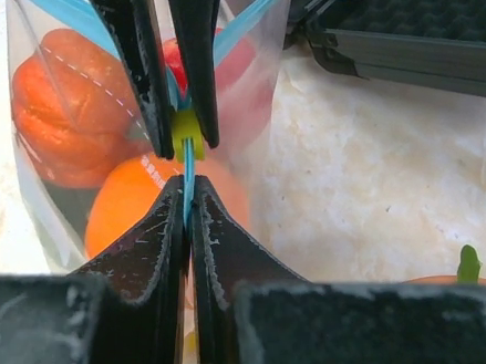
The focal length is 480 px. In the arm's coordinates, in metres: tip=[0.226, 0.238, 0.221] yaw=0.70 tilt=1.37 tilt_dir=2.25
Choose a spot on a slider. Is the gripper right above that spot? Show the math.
Slider: pixel (184, 131)
Where the gripper would land: (190, 188)
Gap right in the picture: about -0.004 m
Gap up in the picture: about 0.005 m
Picture right, in the arm's axes = (cos(yaw), sin(yaw)) = (cos(0.70), sin(0.70)) = (0.765, 0.644)
Picture up, in the arm's axes = (-sin(yaw), cos(yaw)) = (-0.644, 0.765)
Move = gap right * picture right + gap up * picture up = -0.004 * (0.765, 0.644) + 0.005 * (-0.644, 0.765) = (-0.006, 0.001) m
Target = tip + move = (0.226, 0.238) + (-0.006, 0.001) = (0.220, 0.239) m
Length of the move = sqrt((-0.006)^2 + 0.001^2) = 0.006 m
Lined up (within 0.02 m)? 0.006 < 0.02, so yes
